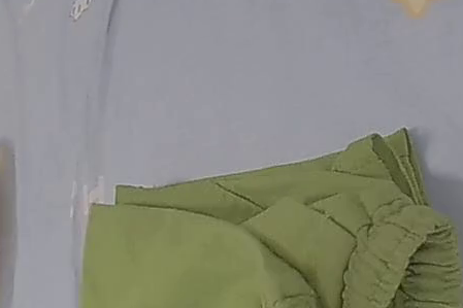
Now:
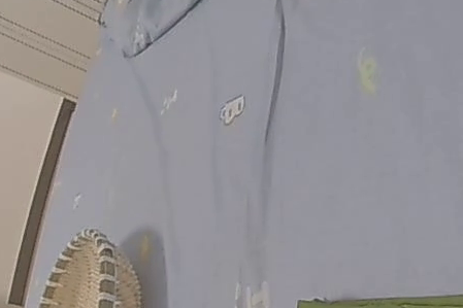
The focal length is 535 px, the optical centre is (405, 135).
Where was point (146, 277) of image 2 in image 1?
[0, 192]
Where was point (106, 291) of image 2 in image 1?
out of view
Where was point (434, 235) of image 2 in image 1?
[256, 106]
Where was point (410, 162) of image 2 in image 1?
[238, 33]
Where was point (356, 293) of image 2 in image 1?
[181, 177]
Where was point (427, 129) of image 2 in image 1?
out of view
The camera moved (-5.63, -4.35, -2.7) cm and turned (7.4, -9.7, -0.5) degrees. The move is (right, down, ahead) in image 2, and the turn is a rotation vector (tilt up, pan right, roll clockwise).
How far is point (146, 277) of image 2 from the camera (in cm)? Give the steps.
Same point in image 1: (0, 192)
Lens distortion: too large to triangulate
Depth by eye ≈ 63.3 cm
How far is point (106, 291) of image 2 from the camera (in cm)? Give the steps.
Same point in image 1: out of view, so can't triangulate
Depth by eye ≈ 54.5 cm
